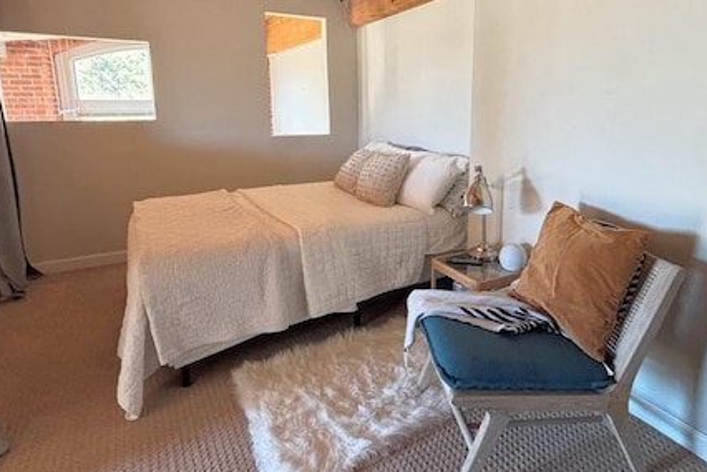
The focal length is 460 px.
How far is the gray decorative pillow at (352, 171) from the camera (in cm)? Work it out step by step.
Endpoints: (367, 147), (348, 193)
True size: about 35.7 cm
Size in pixels = sqrt((367 - 348)^2 + (193 - 147)^2) = 50 px
Distance = focal length * true size / size in pixels = 460 * 35.7 / 50 = 328.4 cm
